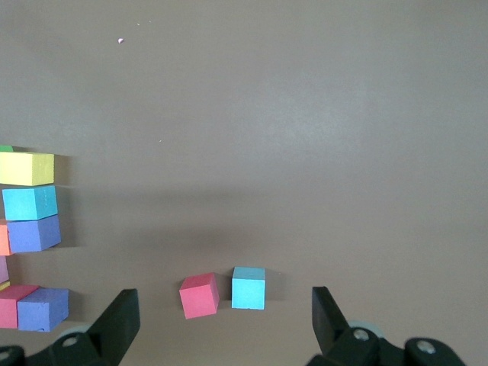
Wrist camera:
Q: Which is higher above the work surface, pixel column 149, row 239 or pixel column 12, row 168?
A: Pixel column 12, row 168
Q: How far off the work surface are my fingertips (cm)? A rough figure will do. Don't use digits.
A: Forty-two centimetres
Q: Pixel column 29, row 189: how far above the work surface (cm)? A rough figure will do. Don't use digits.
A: Six centimetres
